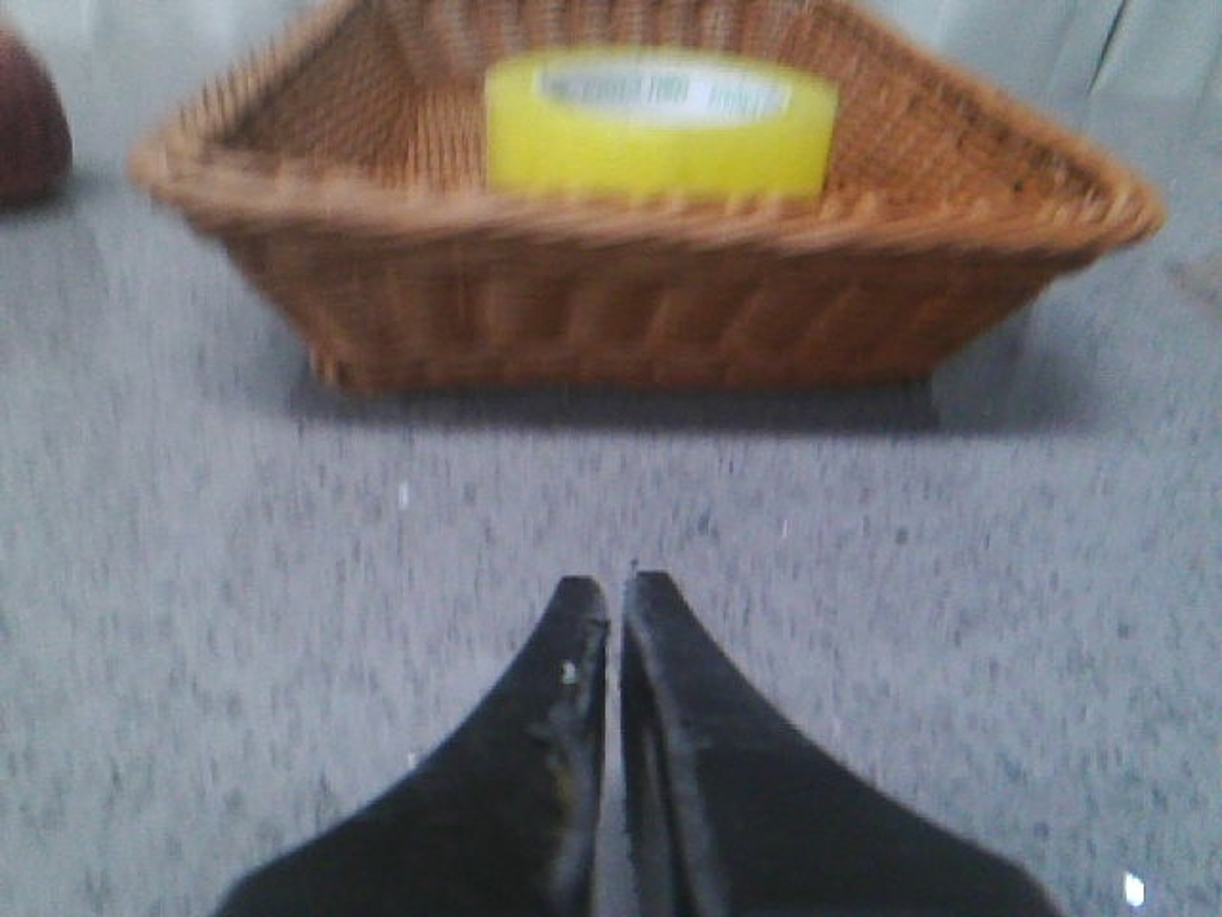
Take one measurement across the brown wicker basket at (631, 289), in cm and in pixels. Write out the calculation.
Real size ≈ 22.6 cm
Opposite edges: (151, 196), (1158, 196)
Size in the image = 1158 - 151 = 1007 px
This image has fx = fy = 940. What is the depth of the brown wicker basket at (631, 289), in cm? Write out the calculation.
Distance = focal length * real size / size in the image = 940 * 22.6 / 1007 = 21.1 cm
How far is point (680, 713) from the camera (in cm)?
7.8
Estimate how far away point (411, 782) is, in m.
0.068
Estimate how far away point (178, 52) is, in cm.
56.0
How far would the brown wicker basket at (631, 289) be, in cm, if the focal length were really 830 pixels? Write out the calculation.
Distance = focal length * real size / size in the image = 830 * 22.6 / 1007 = 18.6 cm
